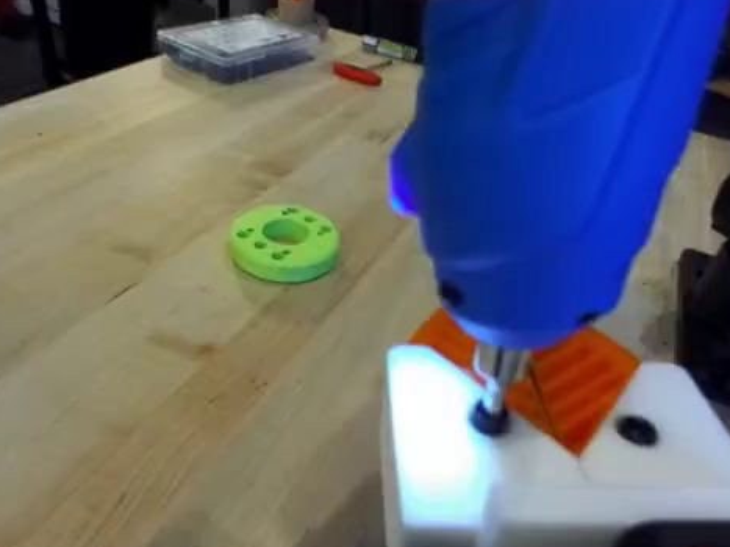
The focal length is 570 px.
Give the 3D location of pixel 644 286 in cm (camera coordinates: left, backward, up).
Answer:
(-25.1, -51.1, -1.2)

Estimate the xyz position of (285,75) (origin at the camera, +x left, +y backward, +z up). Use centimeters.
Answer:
(11.2, -80.4, 27.8)

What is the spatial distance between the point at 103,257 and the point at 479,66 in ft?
1.36

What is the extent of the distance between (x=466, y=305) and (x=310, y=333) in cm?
30.5

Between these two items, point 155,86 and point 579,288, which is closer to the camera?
point 579,288

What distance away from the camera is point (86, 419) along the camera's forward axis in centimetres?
32.2

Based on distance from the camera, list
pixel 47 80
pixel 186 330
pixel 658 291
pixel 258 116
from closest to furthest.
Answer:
pixel 186 330
pixel 658 291
pixel 258 116
pixel 47 80

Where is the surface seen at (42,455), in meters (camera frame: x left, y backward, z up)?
(0.172, -0.301, -0.097)

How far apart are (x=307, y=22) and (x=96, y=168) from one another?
0.52 meters

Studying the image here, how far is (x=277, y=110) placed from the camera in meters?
0.71

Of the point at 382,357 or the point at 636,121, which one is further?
the point at 382,357

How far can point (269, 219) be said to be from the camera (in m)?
0.47

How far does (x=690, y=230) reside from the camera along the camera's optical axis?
0.61 m

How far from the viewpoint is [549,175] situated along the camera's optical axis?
8.8 cm

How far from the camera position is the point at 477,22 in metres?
0.08

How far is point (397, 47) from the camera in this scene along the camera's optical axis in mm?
945

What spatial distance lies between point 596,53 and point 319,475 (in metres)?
0.28

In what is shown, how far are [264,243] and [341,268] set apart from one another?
2.60 inches

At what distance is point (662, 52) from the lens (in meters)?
0.08

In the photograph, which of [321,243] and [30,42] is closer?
[321,243]

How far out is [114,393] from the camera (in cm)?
34.0

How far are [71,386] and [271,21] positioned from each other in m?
0.72

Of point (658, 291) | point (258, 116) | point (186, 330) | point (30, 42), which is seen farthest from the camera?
point (30, 42)
